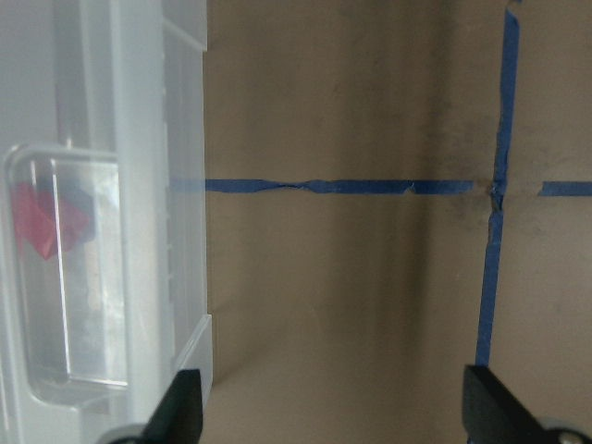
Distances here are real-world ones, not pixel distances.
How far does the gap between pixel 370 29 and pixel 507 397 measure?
0.24 m

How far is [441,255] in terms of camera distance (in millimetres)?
310

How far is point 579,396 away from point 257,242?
27.0 cm

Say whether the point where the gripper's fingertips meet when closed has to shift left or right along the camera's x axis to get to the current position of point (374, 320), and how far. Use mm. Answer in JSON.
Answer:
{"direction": "right", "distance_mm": 44}

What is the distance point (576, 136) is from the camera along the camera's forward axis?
286mm

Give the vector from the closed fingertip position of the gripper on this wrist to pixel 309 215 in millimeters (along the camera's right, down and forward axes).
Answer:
(-5, -62, 153)

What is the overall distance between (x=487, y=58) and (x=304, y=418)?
299 mm

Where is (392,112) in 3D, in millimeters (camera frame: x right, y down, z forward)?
(63, -73, 294)

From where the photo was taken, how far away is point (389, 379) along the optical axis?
332 millimetres

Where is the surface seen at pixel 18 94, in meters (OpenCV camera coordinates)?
(-0.195, -0.086, 0.293)

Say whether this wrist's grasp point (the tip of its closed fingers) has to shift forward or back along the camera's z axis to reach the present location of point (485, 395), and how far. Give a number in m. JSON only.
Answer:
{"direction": "back", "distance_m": 0.032}

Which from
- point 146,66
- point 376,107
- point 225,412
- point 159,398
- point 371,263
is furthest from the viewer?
point 225,412

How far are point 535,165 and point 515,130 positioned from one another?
27 mm

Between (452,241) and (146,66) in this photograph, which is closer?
(146,66)

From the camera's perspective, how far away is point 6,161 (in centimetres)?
29.7

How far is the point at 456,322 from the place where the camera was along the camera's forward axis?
31.8 cm

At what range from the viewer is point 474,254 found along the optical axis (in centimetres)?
30.8

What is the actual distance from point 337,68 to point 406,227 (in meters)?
0.12

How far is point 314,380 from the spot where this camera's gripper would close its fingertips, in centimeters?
19.0

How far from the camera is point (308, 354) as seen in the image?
33.3 centimetres

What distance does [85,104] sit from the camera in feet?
0.95

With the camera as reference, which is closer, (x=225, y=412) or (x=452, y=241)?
(x=452, y=241)

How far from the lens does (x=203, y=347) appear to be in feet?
1.05

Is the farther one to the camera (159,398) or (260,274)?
(260,274)

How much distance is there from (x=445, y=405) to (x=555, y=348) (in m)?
0.09

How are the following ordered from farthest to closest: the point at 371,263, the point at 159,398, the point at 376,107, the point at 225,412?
1. the point at 225,412
2. the point at 371,263
3. the point at 376,107
4. the point at 159,398

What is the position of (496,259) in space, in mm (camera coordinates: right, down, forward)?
(140, 29, 307)
